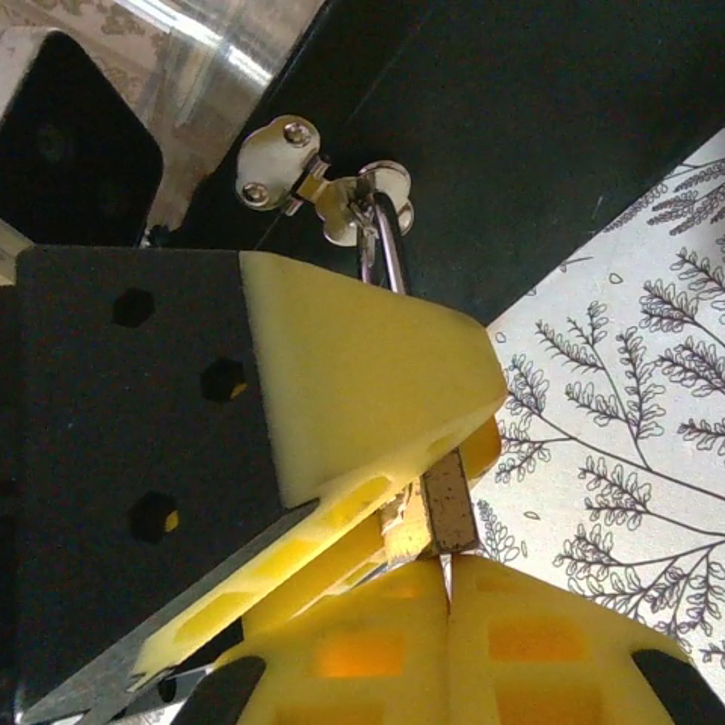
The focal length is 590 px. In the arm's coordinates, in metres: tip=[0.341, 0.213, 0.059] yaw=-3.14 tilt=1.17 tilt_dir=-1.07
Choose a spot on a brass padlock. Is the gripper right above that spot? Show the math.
Brass padlock: at (447, 509)
Where the gripper would land: (446, 586)
Gap right in the image: about 0.009 m
Gap up in the image: about 0.009 m
Image right, in the arm's axes = (cos(yaw), sin(yaw)) = (cos(-3.14), sin(-3.14)) = (-1.000, -0.002)
Image up, in the arm's axes = (-sin(yaw), cos(yaw)) = (0.002, -1.000)
Move = gap right * image right + gap up * image up = 0.009 * (-1.000, -0.002) + 0.009 * (0.002, -1.000) = (-0.009, -0.009) m
New position = tip + move = (0.341, 0.213) + (-0.009, -0.009) = (0.332, 0.204) m
Distance to move = sqrt((-0.009)^2 + (-0.009)^2) = 0.013 m
Lined up (within 0.02 m)? 0.013 < 0.02, so yes
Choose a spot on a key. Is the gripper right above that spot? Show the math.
Key: at (444, 571)
Where the gripper would land: (446, 586)
Gap right in the image: about 0.007 m
Gap up in the image: about 0.000 m
Image right, in the arm's axes = (cos(yaw), sin(yaw)) = (cos(-3.14), sin(-3.14)) = (-1.000, -0.002)
Image up, in the arm's axes = (-sin(yaw), cos(yaw)) = (0.002, -1.000)
Move = gap right * image right + gap up * image up = 0.007 * (-1.000, -0.002) + 0.000 * (0.002, -1.000) = (-0.007, 0.000) m
New position = tip + move = (0.341, 0.213) + (-0.007, 0.000) = (0.334, 0.213) m
Distance to move = sqrt((-0.007)^2 + 0.000^2) = 0.007 m
Lined up (within 0.02 m)? 0.007 < 0.02, so yes
